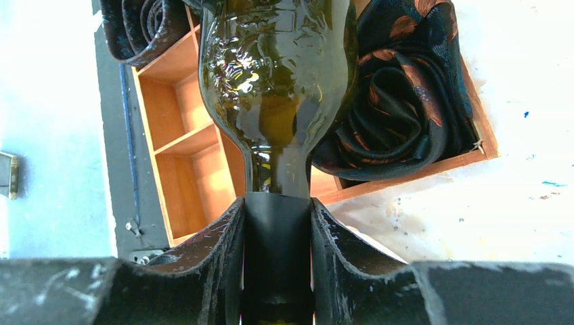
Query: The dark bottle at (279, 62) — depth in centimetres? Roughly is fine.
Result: 11
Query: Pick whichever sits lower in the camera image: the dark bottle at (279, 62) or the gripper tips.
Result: the gripper tips
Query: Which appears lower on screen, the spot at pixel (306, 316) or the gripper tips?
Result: the spot at pixel (306, 316)
